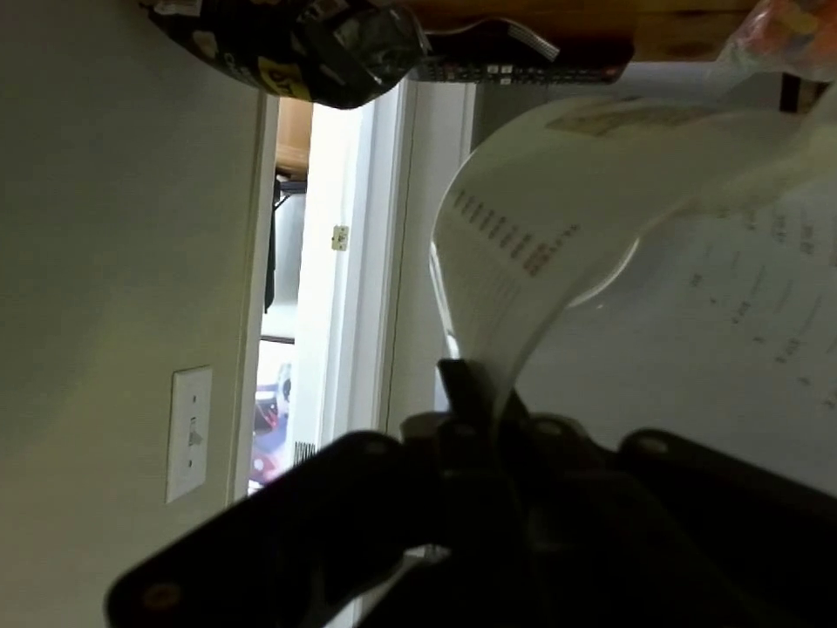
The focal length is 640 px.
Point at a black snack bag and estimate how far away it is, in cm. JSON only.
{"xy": [324, 51], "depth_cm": 38.7}
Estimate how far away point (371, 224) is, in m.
1.431
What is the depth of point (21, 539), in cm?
38.3
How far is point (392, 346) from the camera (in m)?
1.467
